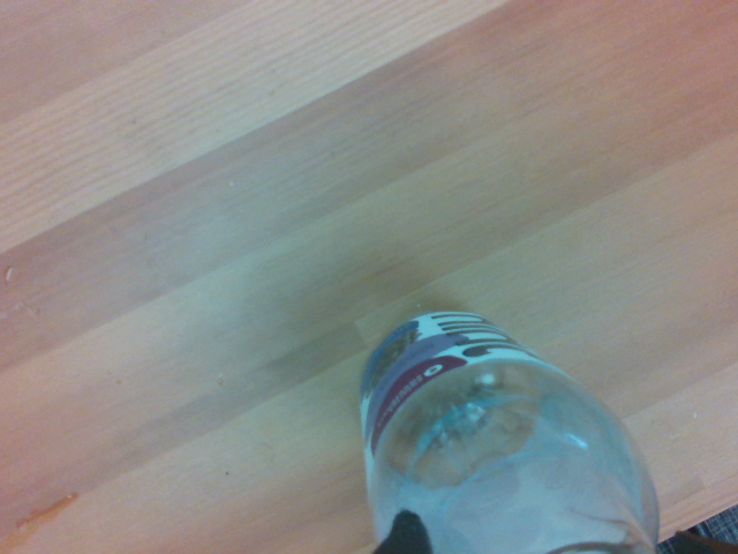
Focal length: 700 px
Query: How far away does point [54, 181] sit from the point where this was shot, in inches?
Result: 11.1 inches
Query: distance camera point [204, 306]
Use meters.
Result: 0.288 meters
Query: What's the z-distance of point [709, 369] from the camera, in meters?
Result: 0.303 meters
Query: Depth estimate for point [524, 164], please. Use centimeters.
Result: 29.2 centimeters
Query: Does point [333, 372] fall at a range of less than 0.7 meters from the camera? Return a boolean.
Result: true
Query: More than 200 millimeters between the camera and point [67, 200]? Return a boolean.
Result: true
